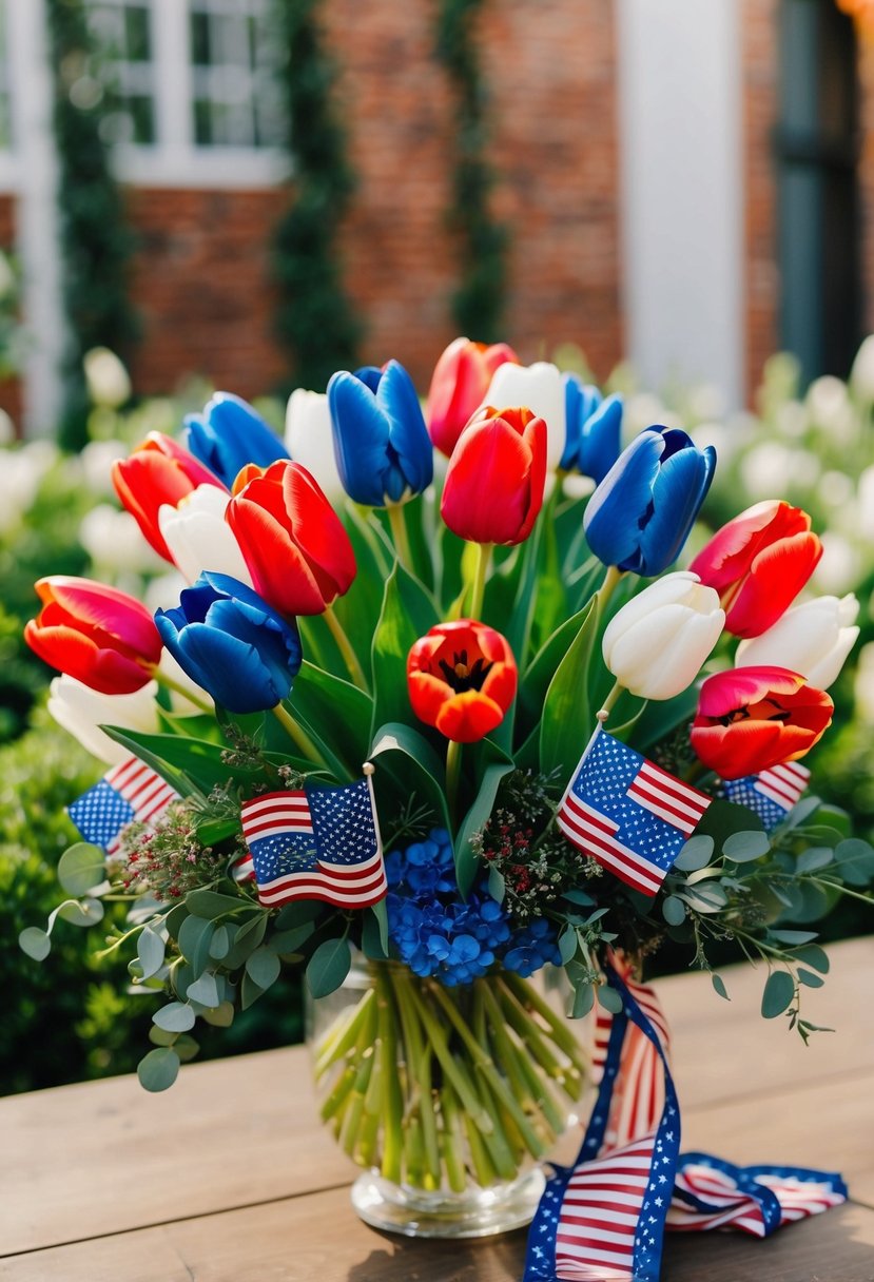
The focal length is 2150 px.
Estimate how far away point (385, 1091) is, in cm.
93.5
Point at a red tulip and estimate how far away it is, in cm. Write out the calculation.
Pixel: (291, 540)
Edge pixels: (265, 473), (322, 612)
Apparent span = sqrt((322 - 265)**2 + (612 - 473)**2) = 150 px
True span ~ 6.0 cm
Distance = focal length * true span / apparent span = 2150 * 6.0 / 150 = 86.0 cm
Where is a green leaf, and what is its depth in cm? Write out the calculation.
Pixel: (568, 705)
Edge pixels: (560, 784), (589, 601)
Apparent span = sqrt((589 - 560)**2 + (784 - 601)**2) = 185 px
True span ~ 7.8 cm
Distance = focal length * true span / apparent span = 2150 * 7.8 / 185 = 90.6 cm
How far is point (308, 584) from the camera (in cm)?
86.2
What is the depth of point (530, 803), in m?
0.891
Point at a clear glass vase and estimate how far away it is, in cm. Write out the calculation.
Pixel: (446, 1095)
Edge pixels: (369, 965), (518, 1226)
Apparent span = sqrt((518 - 369)**2 + (1226 - 965)**2) = 301 px
True span ~ 13.1 cm
Distance = focal length * true span / apparent span = 2150 * 13.1 / 301 = 93.6 cm
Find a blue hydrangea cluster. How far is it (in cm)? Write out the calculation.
Pixel: (455, 919)
Edge pixels: (386, 872), (532, 972)
Apparent span = sqrt((532 - 386)**2 + (972 - 872)**2) = 177 px
True span ~ 7.2 cm
Distance = focal length * true span / apparent span = 2150 * 7.2 / 177 = 87.5 cm
